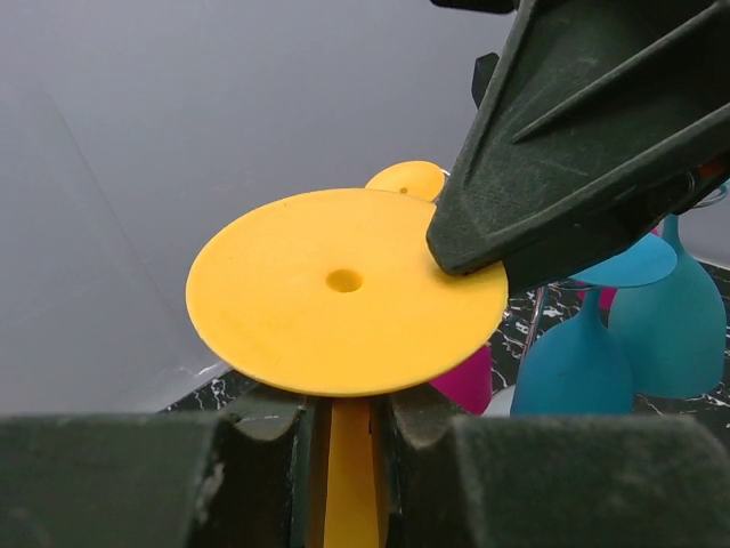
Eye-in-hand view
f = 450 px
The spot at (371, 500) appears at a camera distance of 10.4 cm.
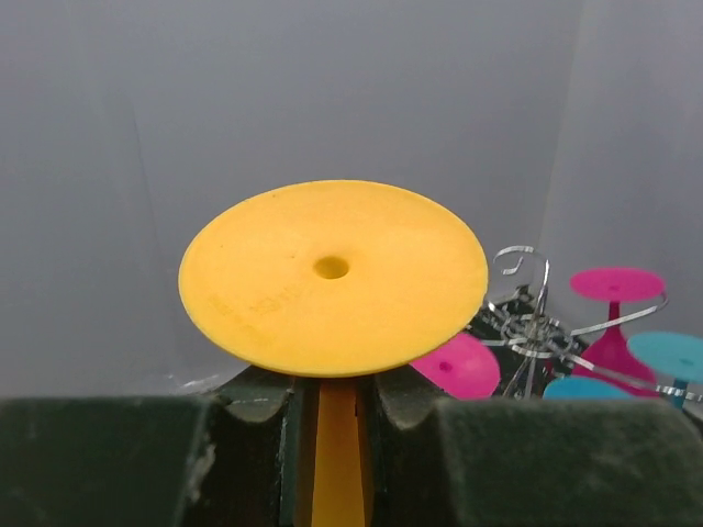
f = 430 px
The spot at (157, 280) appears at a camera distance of 69.6 cm.
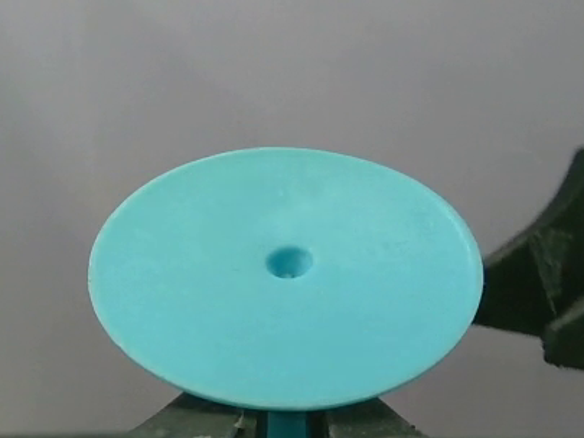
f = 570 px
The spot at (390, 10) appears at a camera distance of 49.8 cm.
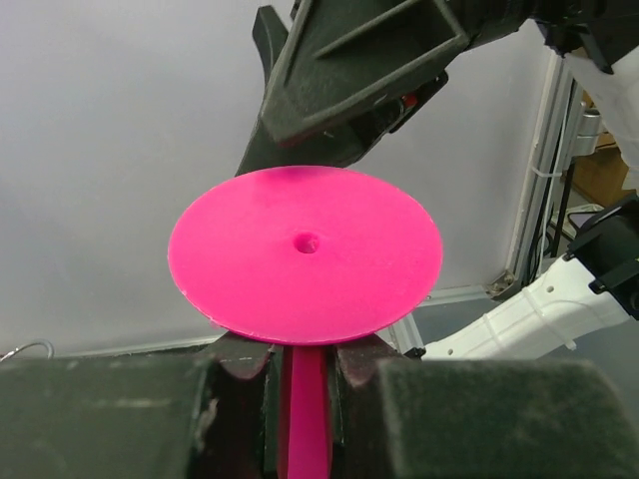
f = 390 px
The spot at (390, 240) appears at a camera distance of 11.2 cm.
